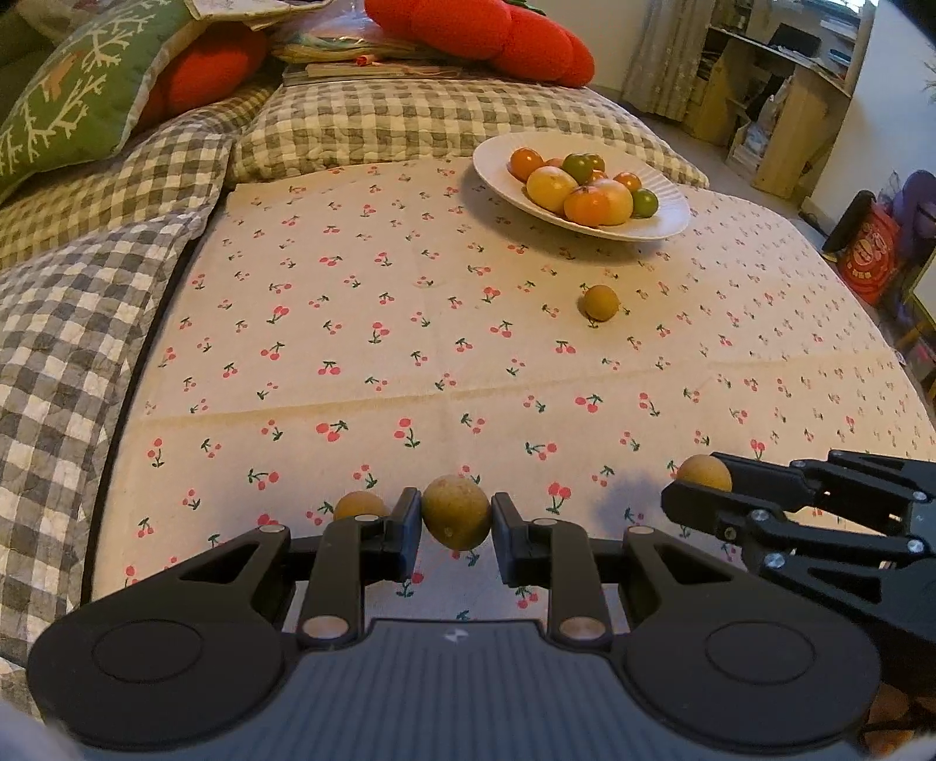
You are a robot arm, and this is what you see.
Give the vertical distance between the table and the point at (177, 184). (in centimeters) 4.8 cm.
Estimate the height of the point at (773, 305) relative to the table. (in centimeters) 0.0 cm.
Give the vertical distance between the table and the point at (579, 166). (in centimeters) 5.3 cm.
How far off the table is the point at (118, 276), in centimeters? 4.5 cm.
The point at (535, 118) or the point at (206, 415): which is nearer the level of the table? The point at (206, 415).
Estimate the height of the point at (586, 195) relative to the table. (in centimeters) 5.3 cm.
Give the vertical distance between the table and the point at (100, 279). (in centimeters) 5.0 cm.
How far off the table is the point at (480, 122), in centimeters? 4.7 cm.
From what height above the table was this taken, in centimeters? 20.5 cm.
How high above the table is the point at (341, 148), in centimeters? 2.8 cm.
